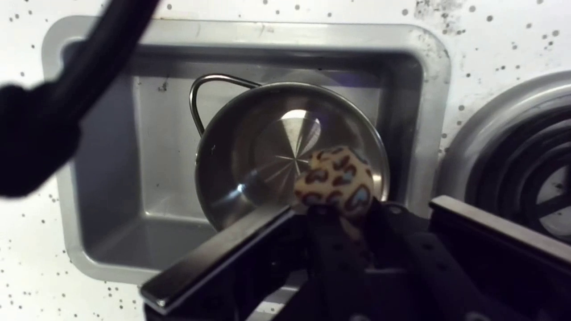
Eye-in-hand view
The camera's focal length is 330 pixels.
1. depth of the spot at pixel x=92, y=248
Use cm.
Roughly 25.2 centimeters
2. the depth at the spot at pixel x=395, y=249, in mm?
Roughly 103 millimeters
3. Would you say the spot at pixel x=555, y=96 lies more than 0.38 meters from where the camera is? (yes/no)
No
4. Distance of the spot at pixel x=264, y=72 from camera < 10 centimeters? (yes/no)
No
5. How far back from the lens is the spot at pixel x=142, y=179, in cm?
Roughly 29.5 centimeters
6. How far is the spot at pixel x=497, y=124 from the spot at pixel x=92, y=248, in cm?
Roughly 29.1 centimeters
